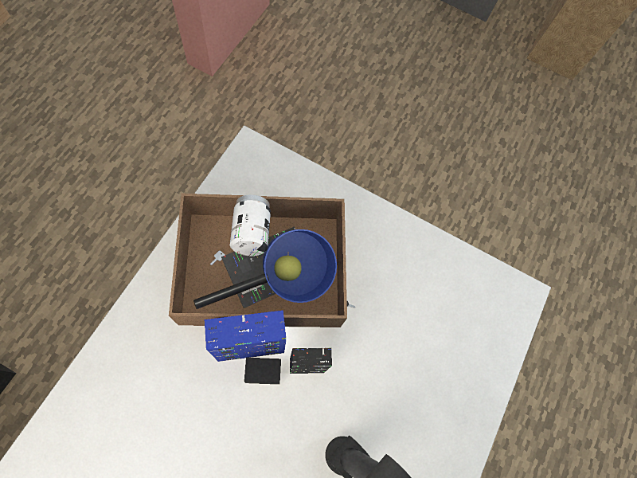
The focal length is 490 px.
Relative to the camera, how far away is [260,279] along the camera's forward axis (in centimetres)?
110.5

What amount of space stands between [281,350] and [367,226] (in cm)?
41.2

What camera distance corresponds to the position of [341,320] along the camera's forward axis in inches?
44.72

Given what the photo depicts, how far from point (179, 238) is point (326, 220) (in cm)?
39.2

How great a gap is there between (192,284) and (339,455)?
538 mm

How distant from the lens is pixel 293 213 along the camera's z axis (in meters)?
1.280

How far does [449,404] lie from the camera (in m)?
1.180

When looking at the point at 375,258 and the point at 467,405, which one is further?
the point at 375,258

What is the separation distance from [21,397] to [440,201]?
194.7cm

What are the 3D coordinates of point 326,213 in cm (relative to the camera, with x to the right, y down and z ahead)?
(2.2, -6.6, 128.6)

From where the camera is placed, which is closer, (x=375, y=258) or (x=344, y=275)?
(x=344, y=275)

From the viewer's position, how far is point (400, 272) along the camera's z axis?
128.6 cm

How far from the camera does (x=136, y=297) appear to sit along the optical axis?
1.204m

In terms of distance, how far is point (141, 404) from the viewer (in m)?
1.121

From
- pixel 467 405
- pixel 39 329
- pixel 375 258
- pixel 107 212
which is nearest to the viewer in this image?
pixel 467 405

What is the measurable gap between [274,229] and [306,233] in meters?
0.120

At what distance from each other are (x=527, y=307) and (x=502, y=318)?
0.077 meters

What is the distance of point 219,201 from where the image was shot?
121.3cm

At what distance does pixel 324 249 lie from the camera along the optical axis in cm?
121.8

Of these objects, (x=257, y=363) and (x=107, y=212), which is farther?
(x=107, y=212)

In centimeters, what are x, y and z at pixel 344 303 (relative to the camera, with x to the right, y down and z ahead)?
(6.0, 15.0, 112.1)

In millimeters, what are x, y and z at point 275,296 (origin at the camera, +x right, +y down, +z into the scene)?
(-108, 146, 1232)

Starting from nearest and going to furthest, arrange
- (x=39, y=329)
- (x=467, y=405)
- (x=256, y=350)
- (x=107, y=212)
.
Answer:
(x=256, y=350)
(x=467, y=405)
(x=39, y=329)
(x=107, y=212)
